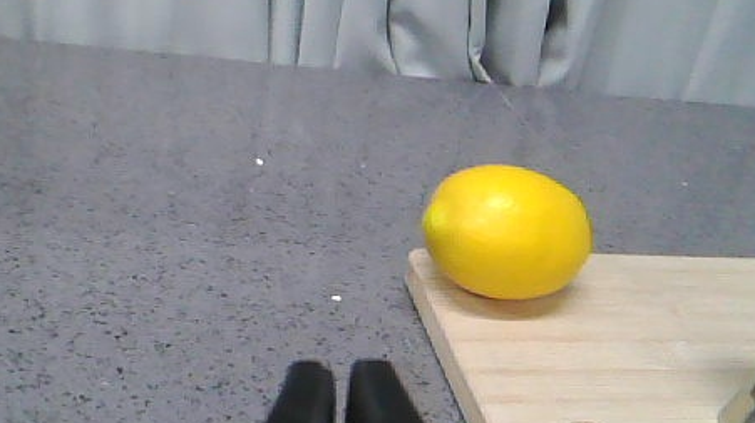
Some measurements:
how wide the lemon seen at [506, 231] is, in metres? approx. 0.079 meters
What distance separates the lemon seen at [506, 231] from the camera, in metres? approx. 0.366 meters
